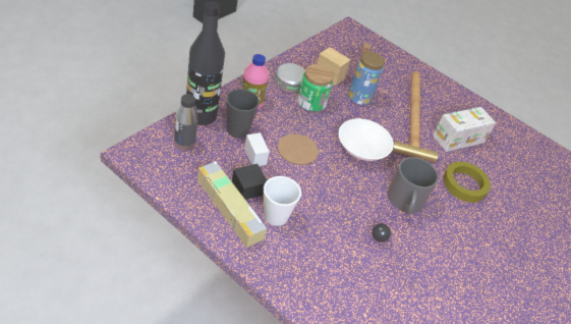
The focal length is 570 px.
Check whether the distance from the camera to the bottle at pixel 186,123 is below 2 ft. no
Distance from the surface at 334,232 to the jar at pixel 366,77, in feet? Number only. 1.4
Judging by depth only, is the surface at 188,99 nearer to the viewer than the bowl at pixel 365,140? yes
